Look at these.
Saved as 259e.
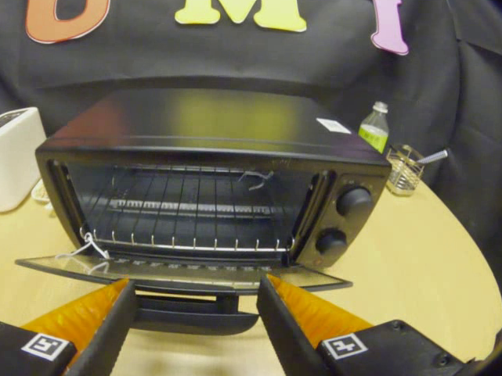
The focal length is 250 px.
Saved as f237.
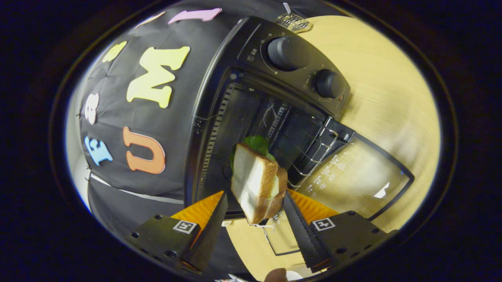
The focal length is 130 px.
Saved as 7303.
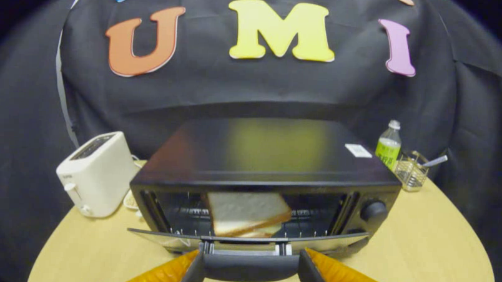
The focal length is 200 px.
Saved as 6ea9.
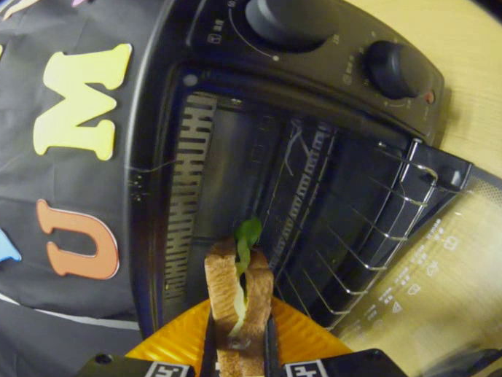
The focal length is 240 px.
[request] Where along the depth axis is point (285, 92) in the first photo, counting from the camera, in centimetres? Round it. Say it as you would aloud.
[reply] Sixty-four centimetres
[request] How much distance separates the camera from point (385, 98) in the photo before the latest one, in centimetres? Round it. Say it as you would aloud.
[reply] Sixty-seven centimetres
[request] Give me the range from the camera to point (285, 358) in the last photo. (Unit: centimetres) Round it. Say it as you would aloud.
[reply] Seven centimetres
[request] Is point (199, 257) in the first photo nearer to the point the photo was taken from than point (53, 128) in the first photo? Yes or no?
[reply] Yes
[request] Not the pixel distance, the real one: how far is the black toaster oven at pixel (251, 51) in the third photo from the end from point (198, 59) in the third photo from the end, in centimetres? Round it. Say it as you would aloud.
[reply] Fifty-one centimetres
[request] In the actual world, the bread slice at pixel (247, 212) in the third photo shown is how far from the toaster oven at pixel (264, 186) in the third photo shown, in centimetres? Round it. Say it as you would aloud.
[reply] Eight centimetres
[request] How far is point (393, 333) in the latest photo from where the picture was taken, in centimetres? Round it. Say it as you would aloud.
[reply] Twelve centimetres
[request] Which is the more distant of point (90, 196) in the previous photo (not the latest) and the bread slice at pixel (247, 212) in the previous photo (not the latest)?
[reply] Point (90, 196) in the previous photo (not the latest)
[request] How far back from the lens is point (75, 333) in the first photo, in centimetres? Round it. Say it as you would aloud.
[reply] Six centimetres
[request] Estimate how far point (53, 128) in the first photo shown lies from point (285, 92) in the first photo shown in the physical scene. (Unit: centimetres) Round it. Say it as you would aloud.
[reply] Sixty-seven centimetres
